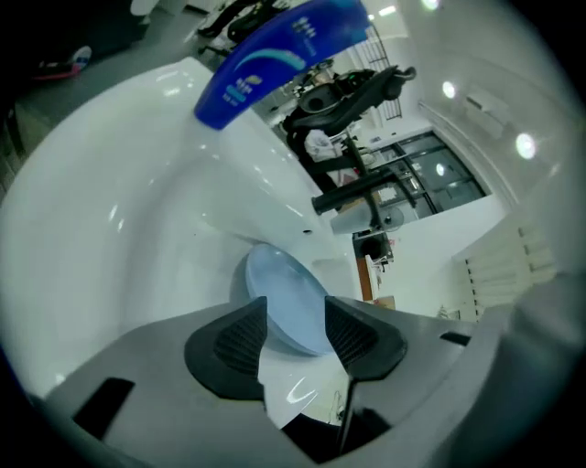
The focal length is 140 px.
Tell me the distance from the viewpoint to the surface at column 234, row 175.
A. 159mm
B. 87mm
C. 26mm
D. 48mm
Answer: A
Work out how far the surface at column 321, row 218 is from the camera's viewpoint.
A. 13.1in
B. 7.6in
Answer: A
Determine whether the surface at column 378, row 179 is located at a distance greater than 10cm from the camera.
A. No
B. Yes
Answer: B
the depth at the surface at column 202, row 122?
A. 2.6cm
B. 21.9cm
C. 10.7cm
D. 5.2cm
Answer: C
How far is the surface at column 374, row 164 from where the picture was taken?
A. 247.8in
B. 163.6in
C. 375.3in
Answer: B
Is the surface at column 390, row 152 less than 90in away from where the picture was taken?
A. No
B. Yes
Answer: A
